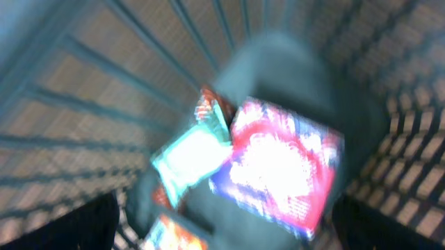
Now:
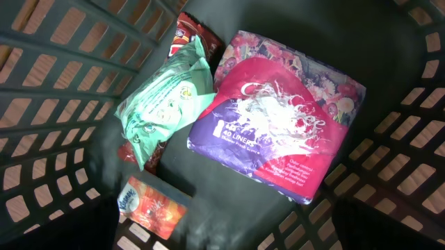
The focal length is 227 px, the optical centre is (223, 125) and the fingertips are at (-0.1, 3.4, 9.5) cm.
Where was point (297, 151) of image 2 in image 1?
[296, 190]
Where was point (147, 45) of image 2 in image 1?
[178, 111]
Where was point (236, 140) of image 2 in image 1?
[248, 183]
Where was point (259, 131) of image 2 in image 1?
[265, 176]
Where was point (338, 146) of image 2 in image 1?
[330, 184]
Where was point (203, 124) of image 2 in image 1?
[222, 170]
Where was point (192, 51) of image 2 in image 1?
[214, 116]
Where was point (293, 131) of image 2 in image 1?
[292, 174]
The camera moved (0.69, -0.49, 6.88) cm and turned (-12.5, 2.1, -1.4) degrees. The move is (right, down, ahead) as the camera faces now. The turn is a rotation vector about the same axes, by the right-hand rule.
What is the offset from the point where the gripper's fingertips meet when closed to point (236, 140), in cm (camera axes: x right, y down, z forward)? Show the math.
Match in image 1: (248, 183)
Lens distortion: small
Corrected for the turn = (248, 183) rotated by (12.5, -2.1, 1.4) degrees = (238, 133)
Disparity in y = 133 - 140 = -7 px, too small to triangulate
Depth by eye ≈ 20.7 cm
Right of the camera = (x - centre x) * depth / focal length = (236 - 223) * 20.7 / 227 = 1.2 cm
Down from the camera = (y - centre y) * depth / focal length = (140 - 125) * 20.7 / 227 = 1.4 cm
Offset = (right, down, depth) - fingertips = (1.2, 1.4, 20.7) - (-0.1, 3.4, 9.5) = (1.3, -2.0, 11.2) cm
Would the fingertips close on that exact spot? no
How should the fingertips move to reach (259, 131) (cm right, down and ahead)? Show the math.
Match in image 1: (265, 176)
Lens distortion: small
Corrected for the turn = (265, 176) rotated by (12.5, -2.1, 1.4) degrees = (255, 126)
Disparity in y = 126 - 131 = -5 px, too small to triangulate
Depth by eye ≈ 20.2 cm
Right of the camera = (x - centre x) * depth / focal length = (259 - 223) * 20.2 / 227 = 3.2 cm
Down from the camera = (y - centre y) * depth / focal length = (131 - 125) * 20.2 / 227 = 0.5 cm
Offset = (right, down, depth) - fingertips = (3.2, 0.5, 20.2) - (-0.1, 3.4, 9.5) = (3.3, -2.9, 10.7) cm
Would the fingertips close on that exact spot? no
